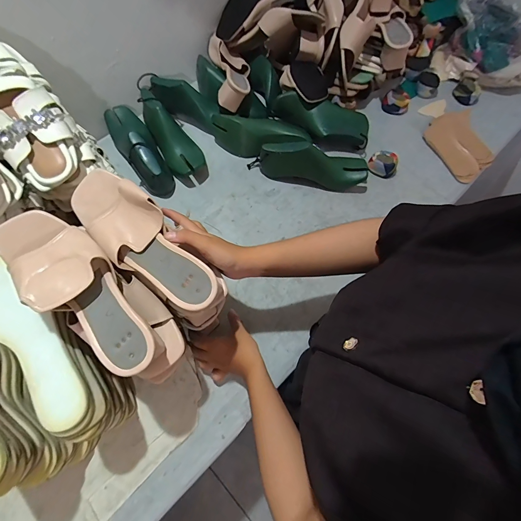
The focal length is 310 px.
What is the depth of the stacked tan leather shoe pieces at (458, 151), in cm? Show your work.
Endpoints: (433, 119), (479, 175)
Physical span ≈ 17.7 cm
Span in pixels = sqrt((479 - 433)^2 + (175 - 119)^2) = 72 px
Distance from the camera = focal length * physical span / span in pixels = 310 * 17.7 / 72 = 76.2 cm
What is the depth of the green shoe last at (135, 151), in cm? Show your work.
Endpoints: (112, 107), (171, 196)
Physical span ≈ 23.5 cm
Span in pixels = sqrt((171 - 112)^2 + (196 - 107)^2) = 107 px
Distance from the camera = focal length * physical span / span in pixels = 310 * 23.5 / 107 = 68.1 cm
